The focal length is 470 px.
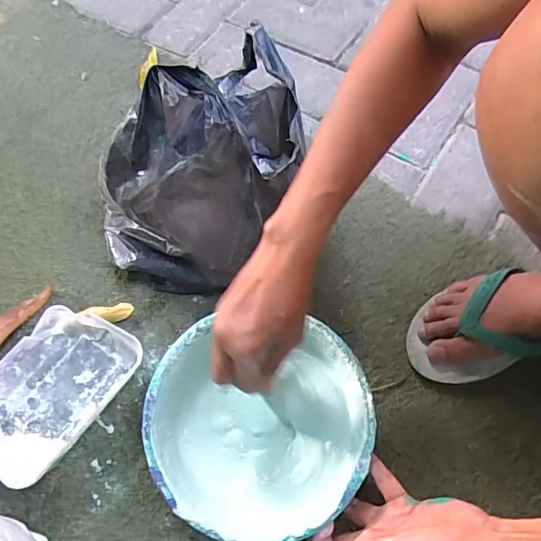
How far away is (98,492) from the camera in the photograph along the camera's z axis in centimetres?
44.8

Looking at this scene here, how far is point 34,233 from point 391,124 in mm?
464

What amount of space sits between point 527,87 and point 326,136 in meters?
0.180

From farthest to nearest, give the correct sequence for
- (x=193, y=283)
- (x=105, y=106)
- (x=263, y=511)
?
(x=105, y=106)
(x=193, y=283)
(x=263, y=511)

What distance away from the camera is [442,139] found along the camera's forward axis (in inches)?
25.58

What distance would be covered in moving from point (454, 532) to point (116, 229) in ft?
1.447

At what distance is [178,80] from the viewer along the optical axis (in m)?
0.392

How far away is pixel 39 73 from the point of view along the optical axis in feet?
2.387

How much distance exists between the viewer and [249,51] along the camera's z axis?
20.83 inches

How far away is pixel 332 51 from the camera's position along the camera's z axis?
741mm

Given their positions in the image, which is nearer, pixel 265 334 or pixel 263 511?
pixel 265 334

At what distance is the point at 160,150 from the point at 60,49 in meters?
0.468

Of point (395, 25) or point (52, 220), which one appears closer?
point (395, 25)

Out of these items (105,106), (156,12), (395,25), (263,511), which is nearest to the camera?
(395,25)

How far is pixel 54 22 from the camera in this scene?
78.1 centimetres

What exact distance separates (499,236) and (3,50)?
81.3 cm

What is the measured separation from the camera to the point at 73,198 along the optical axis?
0.617 meters

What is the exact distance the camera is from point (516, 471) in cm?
45.0

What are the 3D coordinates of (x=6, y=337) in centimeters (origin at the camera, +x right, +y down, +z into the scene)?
(-29.0, 7.4, 51.1)

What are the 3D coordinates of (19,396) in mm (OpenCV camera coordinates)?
(-266, 133, 493)

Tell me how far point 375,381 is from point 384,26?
33.3 cm

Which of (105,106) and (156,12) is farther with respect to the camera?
(156,12)

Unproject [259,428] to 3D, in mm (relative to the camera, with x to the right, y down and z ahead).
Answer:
(-11, 150, 445)
